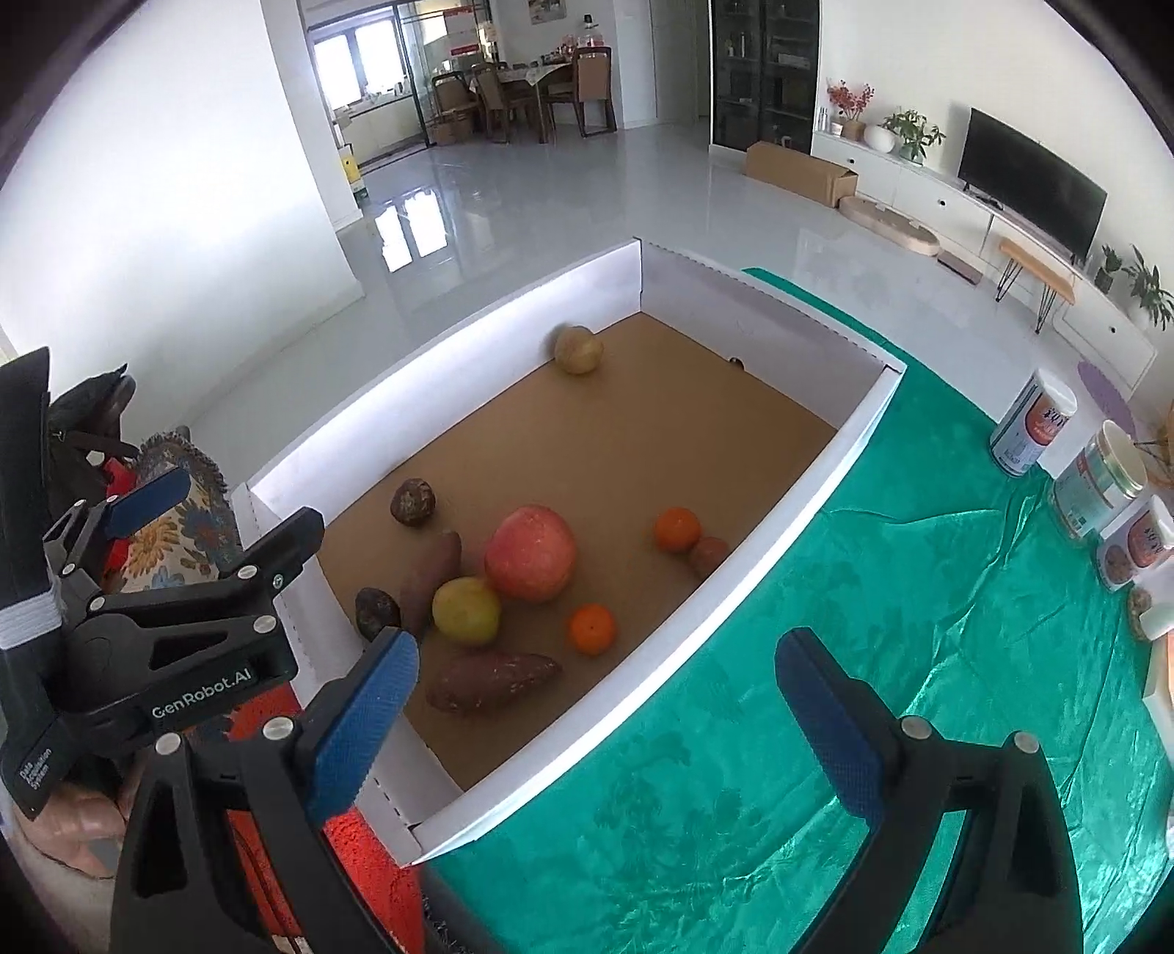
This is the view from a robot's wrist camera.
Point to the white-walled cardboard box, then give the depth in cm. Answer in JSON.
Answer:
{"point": [799, 505], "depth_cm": 22.3}
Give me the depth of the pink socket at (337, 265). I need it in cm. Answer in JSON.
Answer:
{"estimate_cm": null}
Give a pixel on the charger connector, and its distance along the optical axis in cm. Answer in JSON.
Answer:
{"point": null, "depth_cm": null}
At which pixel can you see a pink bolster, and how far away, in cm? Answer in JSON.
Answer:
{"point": null, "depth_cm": null}
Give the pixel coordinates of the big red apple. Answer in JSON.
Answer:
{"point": [529, 553]}
